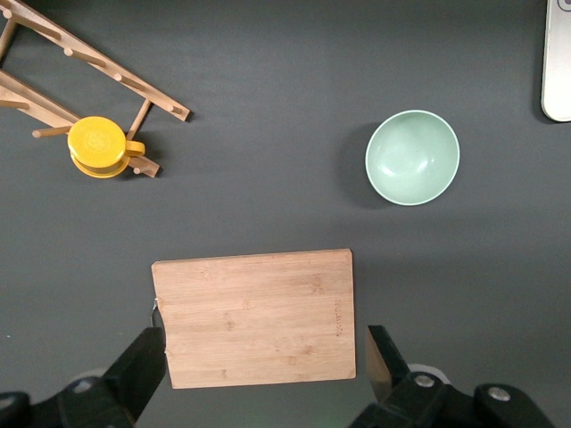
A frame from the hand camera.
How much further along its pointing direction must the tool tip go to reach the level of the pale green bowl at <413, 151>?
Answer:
Approx. 14.8 in.
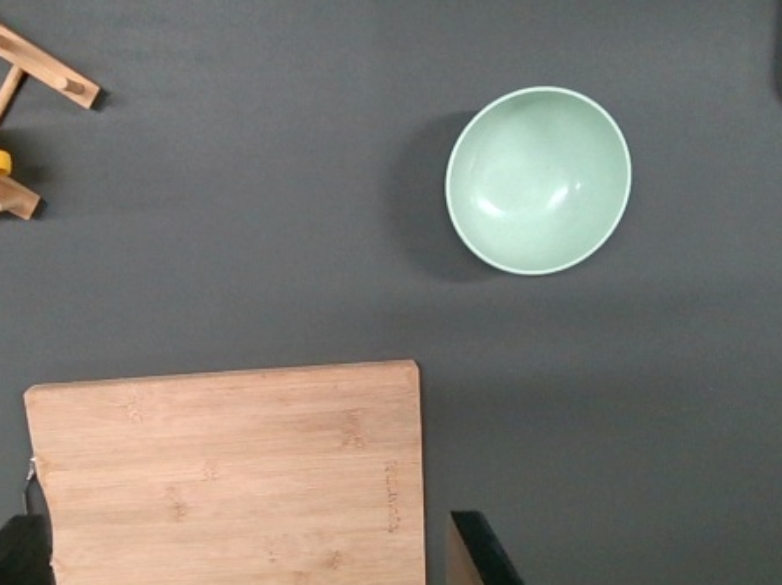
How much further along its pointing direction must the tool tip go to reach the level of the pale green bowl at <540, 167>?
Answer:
Approx. 14.8 in.
